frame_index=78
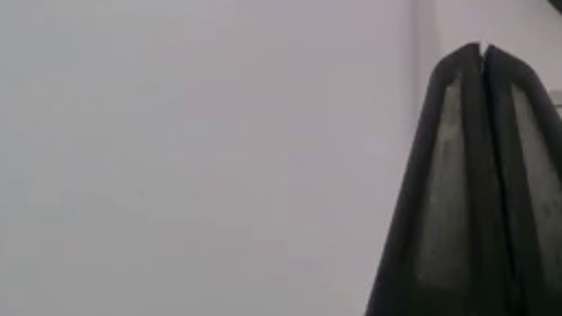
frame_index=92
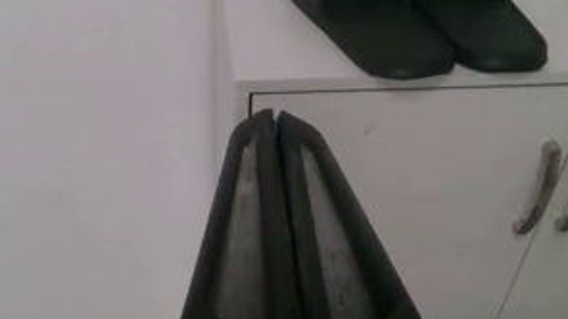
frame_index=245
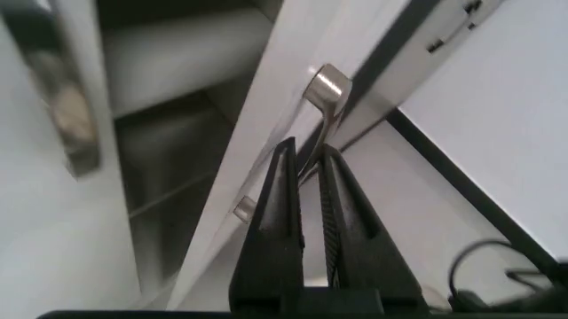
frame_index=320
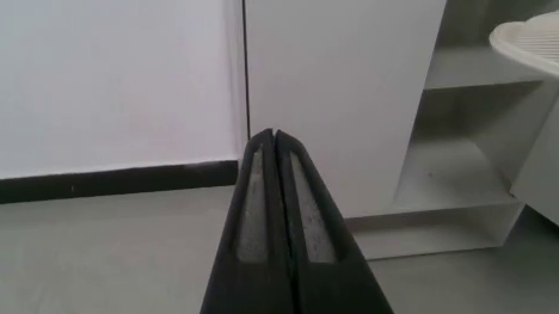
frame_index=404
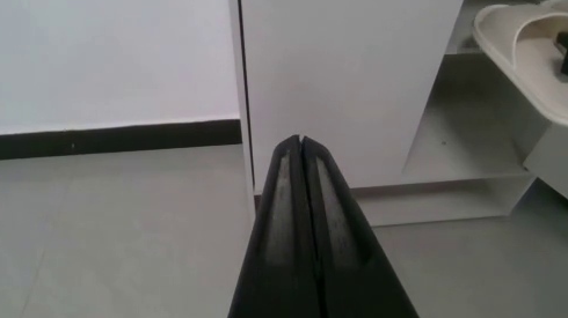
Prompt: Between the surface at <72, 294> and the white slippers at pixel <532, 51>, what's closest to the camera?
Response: Pretty sure it's the white slippers at pixel <532, 51>.

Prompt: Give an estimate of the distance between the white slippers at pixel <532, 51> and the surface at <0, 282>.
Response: About 766 mm, straight-line.

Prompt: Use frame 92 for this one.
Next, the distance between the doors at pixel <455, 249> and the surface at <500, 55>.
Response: It's about 160 mm.

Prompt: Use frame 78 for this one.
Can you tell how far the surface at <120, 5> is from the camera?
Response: 557 mm or so.

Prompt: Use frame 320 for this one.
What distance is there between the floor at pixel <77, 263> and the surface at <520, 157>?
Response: Roughly 737 mm.

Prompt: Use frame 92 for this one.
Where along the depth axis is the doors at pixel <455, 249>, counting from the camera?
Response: 475 mm or so.

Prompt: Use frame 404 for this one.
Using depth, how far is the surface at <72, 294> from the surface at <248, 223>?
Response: Just about 289 mm.

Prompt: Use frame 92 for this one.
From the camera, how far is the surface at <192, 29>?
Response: The surface at <192, 29> sits about 597 mm away.

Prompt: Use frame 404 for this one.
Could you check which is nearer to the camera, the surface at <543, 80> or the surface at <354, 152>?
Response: Closer: the surface at <543, 80>

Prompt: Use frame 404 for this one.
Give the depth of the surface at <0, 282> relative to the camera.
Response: 557 mm.

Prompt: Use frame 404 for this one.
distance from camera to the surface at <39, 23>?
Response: The depth is 545 mm.

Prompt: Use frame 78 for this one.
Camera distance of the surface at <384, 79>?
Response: Close to 582 mm.

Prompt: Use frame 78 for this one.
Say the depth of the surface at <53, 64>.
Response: It's 596 mm away.

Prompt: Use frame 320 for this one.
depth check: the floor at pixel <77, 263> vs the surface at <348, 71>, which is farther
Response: The floor at pixel <77, 263>, by depth.

